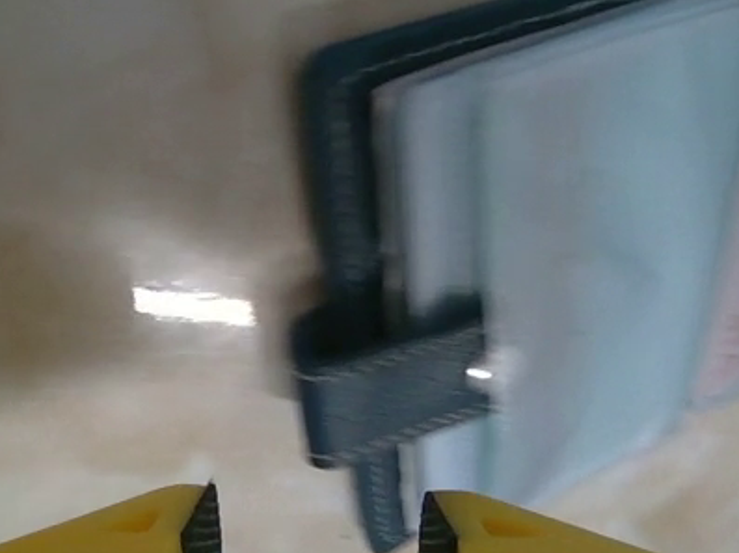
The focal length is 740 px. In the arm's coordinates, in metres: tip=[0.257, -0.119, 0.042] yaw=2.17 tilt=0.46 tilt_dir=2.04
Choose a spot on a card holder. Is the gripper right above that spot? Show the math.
Card holder: pixel (384, 378)
Where the gripper would land: (239, 387)
Offset right in the picture ≈ 0.018 m
Offset up in the picture ≈ 0.006 m
Picture right, in the arm's axes = (cos(yaw), sin(yaw)) = (cos(2.17), sin(2.17)) = (-0.564, 0.826)
Picture up, in the arm's axes = (-sin(yaw), cos(yaw)) = (-0.826, -0.564)
Move = offset right * picture right + offset up * picture up = 0.018 * (-0.564, 0.826) + 0.006 * (-0.826, -0.564) = (-0.015, 0.011) m
Goal = tip + move = (0.257, -0.119) + (-0.015, 0.011) = (0.242, -0.108) m
Length of the move = sqrt((-0.015)^2 + 0.011^2) = 0.019 m
Lined up (within 0.02 m)? 0.019 < 0.02, so yes
